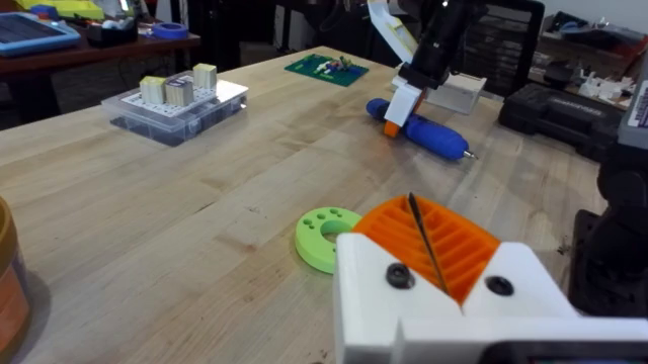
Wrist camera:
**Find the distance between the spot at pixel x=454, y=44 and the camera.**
558 millimetres.

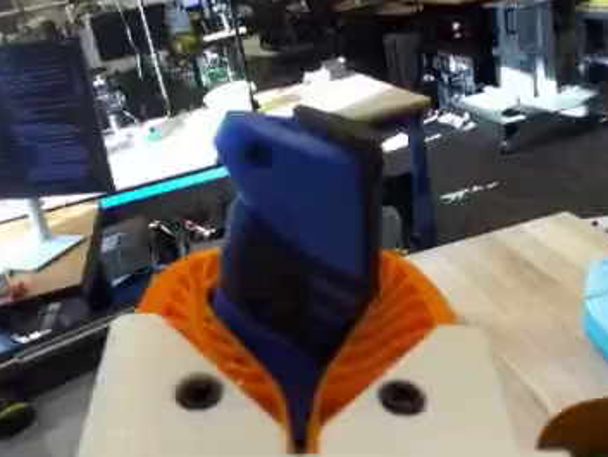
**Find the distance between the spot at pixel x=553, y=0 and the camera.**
4058 millimetres.

